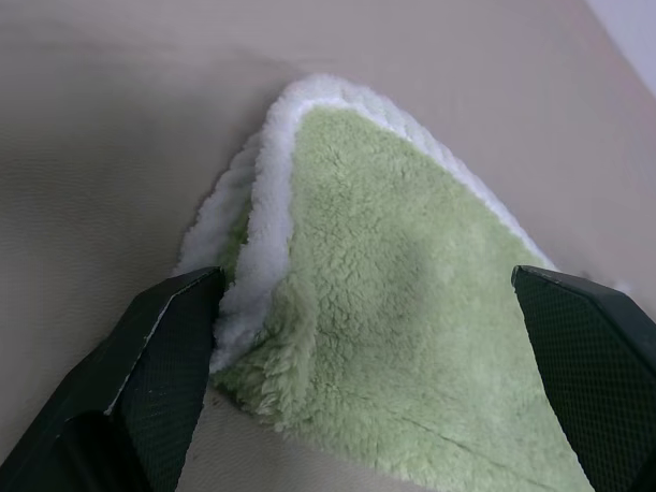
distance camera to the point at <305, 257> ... 0.101 metres
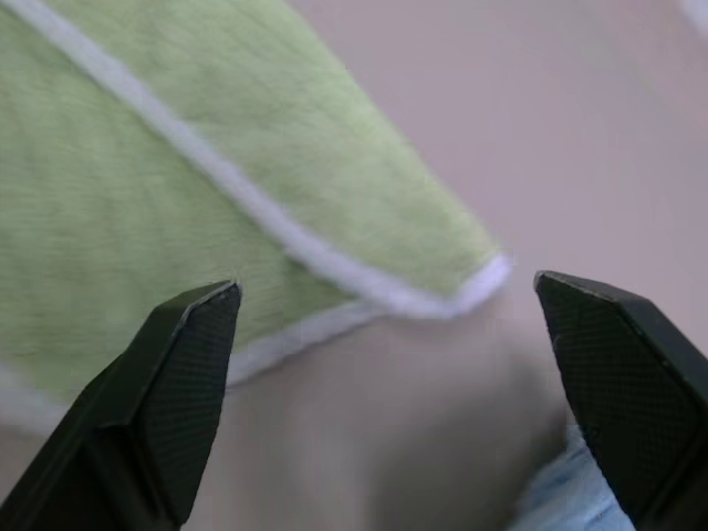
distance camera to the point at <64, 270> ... 0.114 metres
